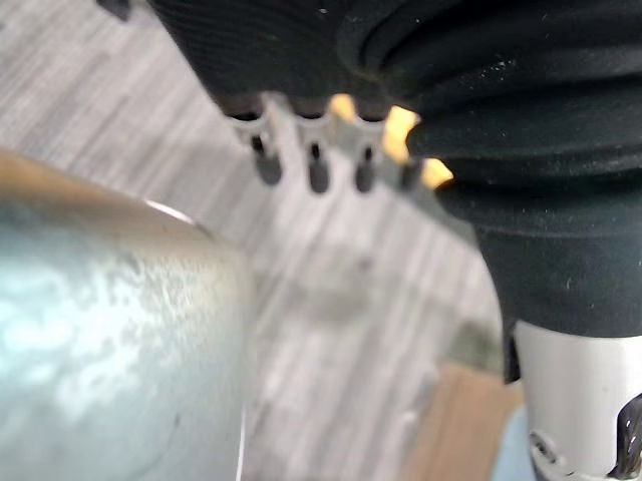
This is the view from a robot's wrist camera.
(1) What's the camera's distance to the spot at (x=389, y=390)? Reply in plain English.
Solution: The spot at (x=389, y=390) is at a depth of 61.3 cm.
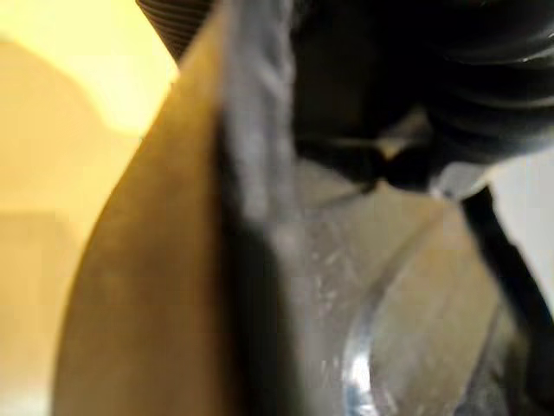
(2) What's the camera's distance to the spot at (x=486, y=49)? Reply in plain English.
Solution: The spot at (x=486, y=49) is at a depth of 4.0 cm.
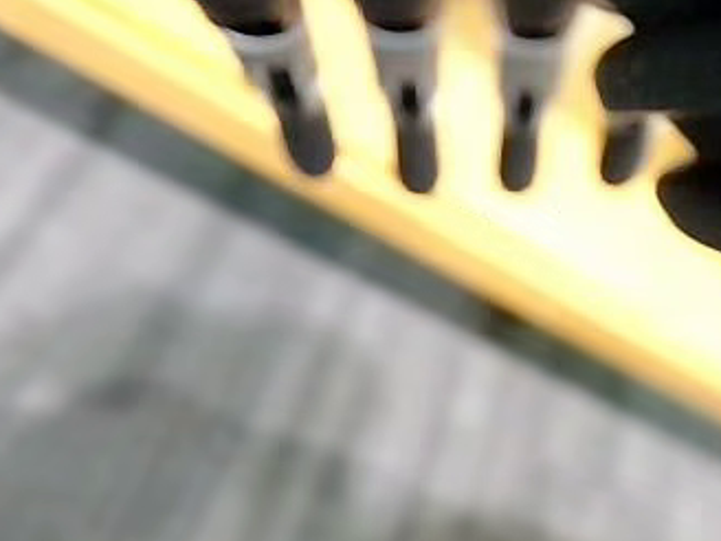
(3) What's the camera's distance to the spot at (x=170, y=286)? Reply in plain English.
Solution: The spot at (x=170, y=286) is at a depth of 55.7 cm.
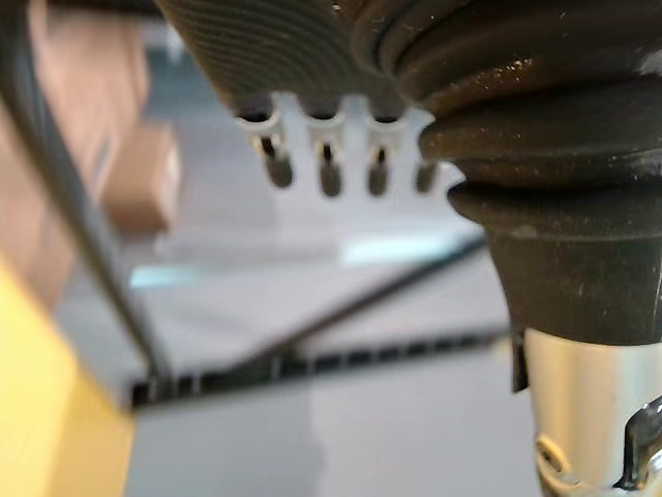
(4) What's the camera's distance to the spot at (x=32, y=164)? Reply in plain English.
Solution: The spot at (x=32, y=164) is at a depth of 22.8 cm.
